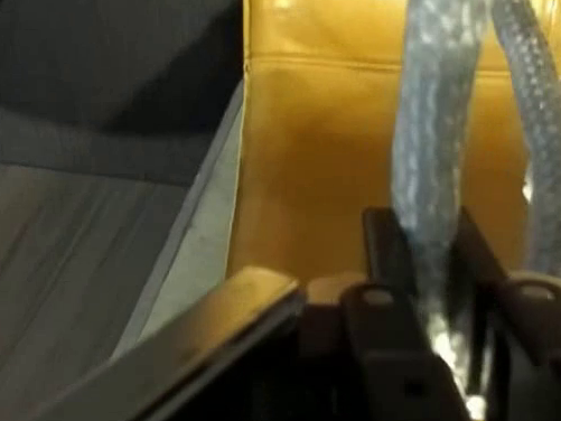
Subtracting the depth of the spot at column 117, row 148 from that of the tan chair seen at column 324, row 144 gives -1.166 meters.
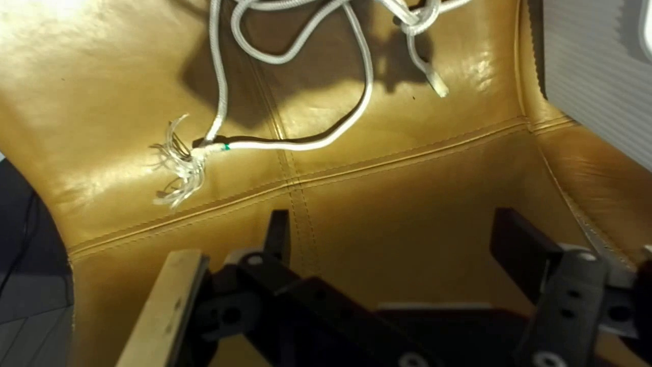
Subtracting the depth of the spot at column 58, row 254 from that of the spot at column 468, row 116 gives -0.991 meters.
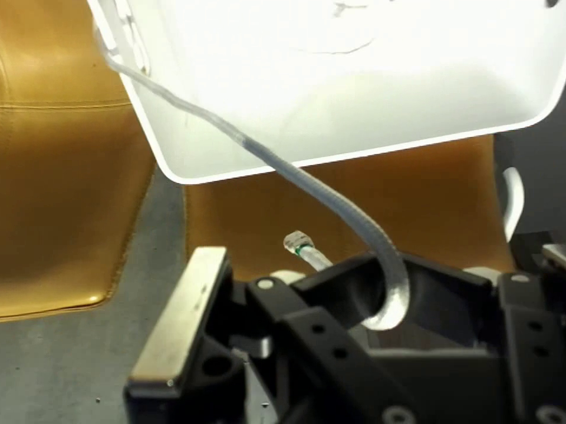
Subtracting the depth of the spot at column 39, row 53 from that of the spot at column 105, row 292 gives -0.103 meters.
